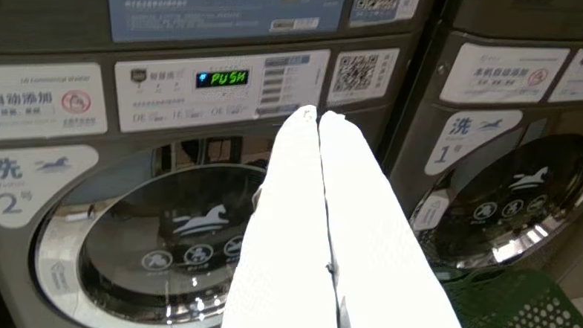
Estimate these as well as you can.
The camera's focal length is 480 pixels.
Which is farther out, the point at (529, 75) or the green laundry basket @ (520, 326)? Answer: the green laundry basket @ (520, 326)
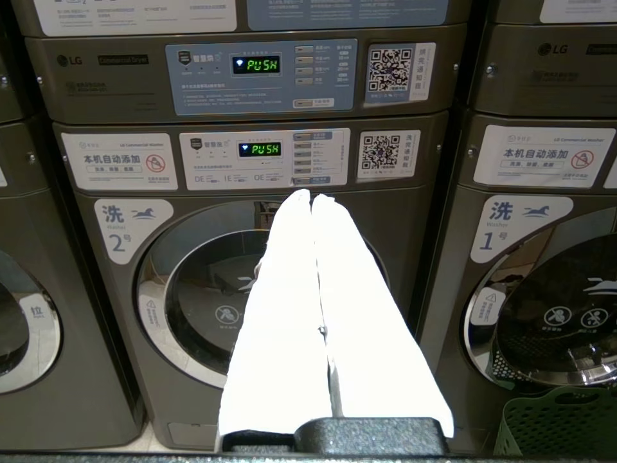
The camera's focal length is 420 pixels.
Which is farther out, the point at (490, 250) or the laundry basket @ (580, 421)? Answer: the laundry basket @ (580, 421)
